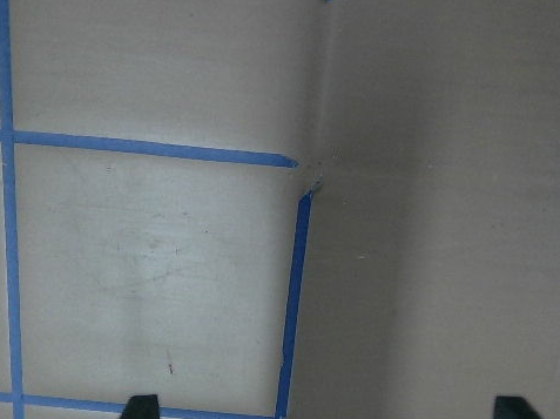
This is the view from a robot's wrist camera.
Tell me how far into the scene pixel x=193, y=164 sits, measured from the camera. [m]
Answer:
0.437
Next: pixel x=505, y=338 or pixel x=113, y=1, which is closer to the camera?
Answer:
pixel x=113, y=1
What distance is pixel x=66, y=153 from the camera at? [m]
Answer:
0.435
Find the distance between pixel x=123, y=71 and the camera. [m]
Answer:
0.418
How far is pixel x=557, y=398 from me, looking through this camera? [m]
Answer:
0.493
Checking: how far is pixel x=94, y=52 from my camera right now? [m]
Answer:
0.415
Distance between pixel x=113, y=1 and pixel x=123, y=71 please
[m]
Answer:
0.049
